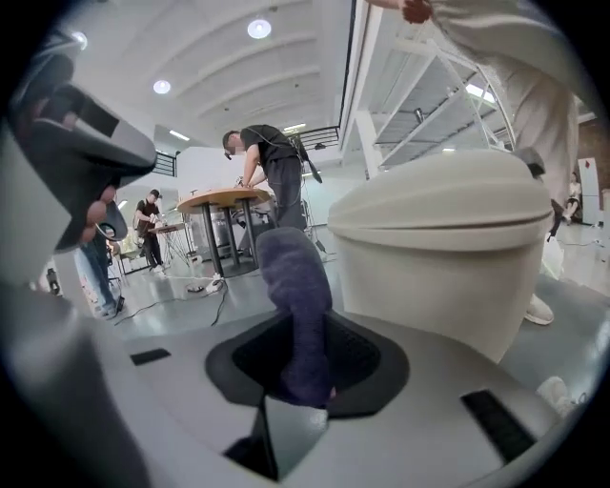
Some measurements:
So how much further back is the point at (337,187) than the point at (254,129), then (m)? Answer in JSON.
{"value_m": 4.54}
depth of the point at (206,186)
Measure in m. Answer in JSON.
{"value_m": 3.68}
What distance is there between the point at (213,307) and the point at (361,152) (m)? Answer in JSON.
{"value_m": 5.51}
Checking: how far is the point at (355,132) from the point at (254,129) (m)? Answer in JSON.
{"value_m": 3.00}
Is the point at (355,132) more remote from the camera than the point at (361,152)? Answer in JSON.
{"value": false}
